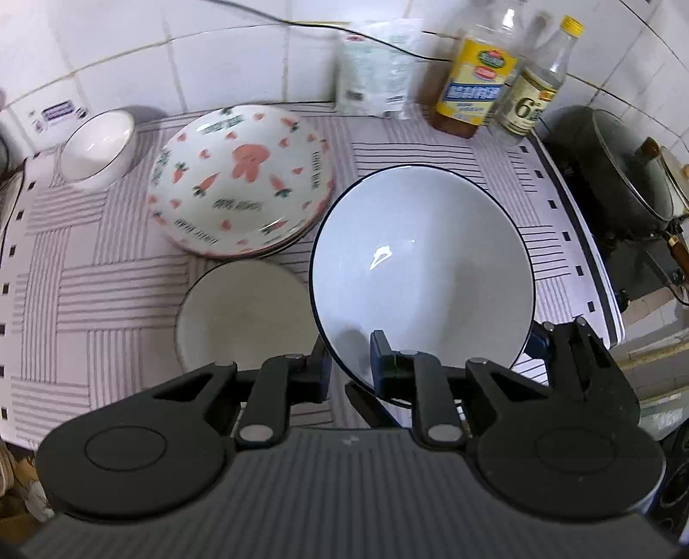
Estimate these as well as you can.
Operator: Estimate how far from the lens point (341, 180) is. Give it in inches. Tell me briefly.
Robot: Measured from the camera, point (341, 180) is 14.6 inches away.
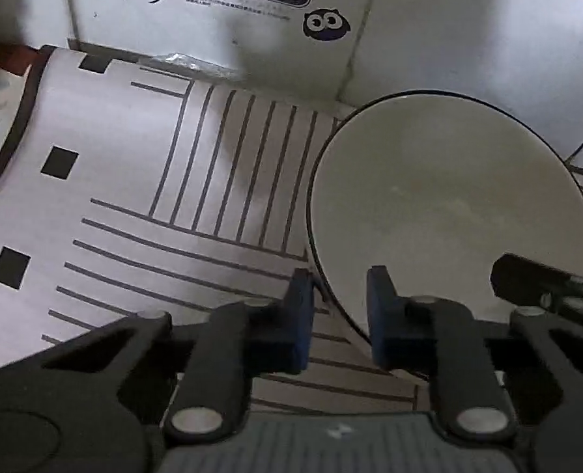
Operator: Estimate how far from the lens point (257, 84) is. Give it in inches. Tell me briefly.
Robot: Measured from the camera, point (257, 84) is 10.0 inches away.
